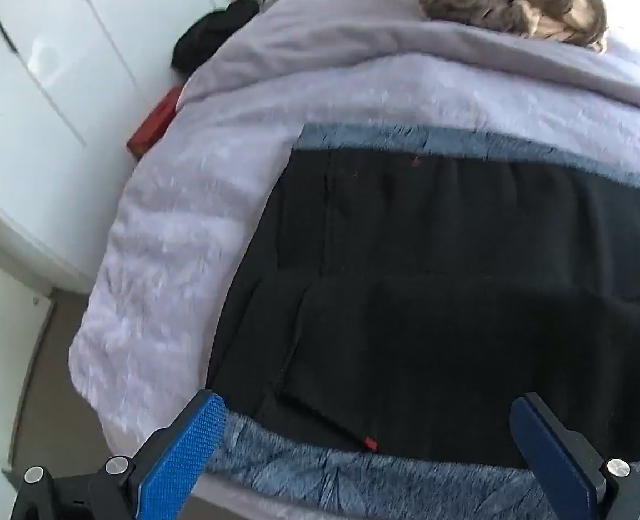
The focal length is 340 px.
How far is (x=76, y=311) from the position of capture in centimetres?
106.7

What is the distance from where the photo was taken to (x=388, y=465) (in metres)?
0.187

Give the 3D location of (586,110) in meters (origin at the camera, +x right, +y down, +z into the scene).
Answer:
(0.361, -0.227, 0.342)

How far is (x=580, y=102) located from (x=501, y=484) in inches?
19.40

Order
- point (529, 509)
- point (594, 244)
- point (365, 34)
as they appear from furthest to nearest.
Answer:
1. point (365, 34)
2. point (594, 244)
3. point (529, 509)

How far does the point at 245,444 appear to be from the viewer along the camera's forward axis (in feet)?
0.686

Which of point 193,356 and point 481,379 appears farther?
point 193,356

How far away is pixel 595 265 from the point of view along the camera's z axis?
0.226 m

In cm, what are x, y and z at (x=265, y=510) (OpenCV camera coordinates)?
(-4.7, 18.2, 20.3)

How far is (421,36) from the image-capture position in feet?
1.450

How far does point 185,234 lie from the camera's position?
1.232 ft

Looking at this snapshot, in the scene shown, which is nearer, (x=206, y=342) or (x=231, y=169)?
(x=206, y=342)

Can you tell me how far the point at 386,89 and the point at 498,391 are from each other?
406 millimetres

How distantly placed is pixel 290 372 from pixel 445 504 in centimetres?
14.0

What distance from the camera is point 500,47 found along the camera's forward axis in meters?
0.397

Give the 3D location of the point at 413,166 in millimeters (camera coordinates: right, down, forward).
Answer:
(93, -97, 334)

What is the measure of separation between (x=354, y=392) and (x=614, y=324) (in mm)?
200

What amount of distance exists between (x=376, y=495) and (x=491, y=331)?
0.136m

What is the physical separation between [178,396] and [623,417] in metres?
0.358

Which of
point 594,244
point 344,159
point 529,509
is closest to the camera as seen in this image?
point 529,509

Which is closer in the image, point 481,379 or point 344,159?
point 481,379

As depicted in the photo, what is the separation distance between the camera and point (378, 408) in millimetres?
209

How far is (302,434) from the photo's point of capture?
0.209 meters
